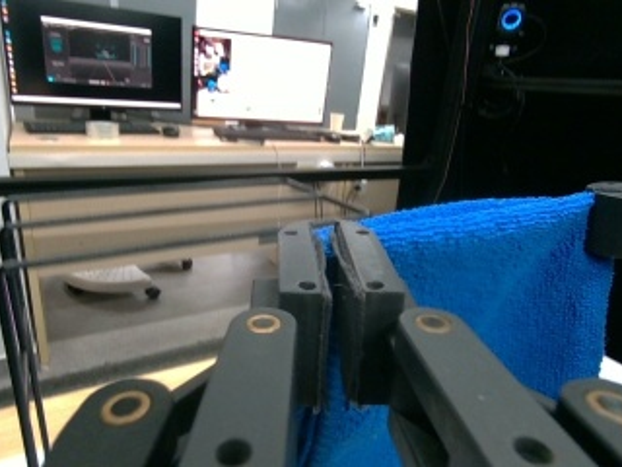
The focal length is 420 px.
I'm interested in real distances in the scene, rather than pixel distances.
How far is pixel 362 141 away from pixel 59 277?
5.034 feet

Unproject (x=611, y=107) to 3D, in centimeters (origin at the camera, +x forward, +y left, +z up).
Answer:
(127.8, -86.5, 36.3)

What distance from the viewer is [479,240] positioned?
132 mm

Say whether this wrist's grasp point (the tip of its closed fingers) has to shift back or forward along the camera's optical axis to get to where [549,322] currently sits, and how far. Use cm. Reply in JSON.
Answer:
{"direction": "forward", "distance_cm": 5.8}

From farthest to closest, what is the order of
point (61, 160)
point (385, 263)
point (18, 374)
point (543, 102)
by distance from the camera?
point (543, 102) → point (61, 160) → point (18, 374) → point (385, 263)

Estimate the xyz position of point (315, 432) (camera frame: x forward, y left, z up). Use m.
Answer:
(0.090, -0.001, -0.042)

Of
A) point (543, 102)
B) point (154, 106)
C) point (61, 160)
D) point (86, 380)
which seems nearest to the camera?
point (61, 160)

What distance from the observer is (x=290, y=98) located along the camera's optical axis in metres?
1.870

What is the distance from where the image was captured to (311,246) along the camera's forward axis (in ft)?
0.319

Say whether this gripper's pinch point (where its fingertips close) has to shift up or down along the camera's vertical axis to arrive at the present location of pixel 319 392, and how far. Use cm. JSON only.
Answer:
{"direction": "down", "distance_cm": 2.4}

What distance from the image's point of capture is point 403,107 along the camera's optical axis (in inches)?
97.35

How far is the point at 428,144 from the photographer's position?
1.554 metres

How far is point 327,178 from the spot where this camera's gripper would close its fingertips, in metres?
1.221

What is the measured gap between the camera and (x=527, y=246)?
0.514ft

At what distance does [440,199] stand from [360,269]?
1587 mm

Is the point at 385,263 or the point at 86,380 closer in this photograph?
the point at 385,263

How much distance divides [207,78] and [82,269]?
0.883 m

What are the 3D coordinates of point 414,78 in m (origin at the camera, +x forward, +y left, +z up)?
(1.445, -0.347, 0.520)

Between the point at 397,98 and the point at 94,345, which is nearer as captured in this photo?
the point at 94,345

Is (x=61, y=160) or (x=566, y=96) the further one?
(x=566, y=96)

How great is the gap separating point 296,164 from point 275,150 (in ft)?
0.343

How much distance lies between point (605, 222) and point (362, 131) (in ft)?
6.697

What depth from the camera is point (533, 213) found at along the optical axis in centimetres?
15.7

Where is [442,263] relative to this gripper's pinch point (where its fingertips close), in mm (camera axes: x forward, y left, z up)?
(9, -36, -1)

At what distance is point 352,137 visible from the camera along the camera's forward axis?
6.420ft

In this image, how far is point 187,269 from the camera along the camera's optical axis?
84.58 inches

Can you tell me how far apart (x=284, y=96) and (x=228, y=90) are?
0.846 feet
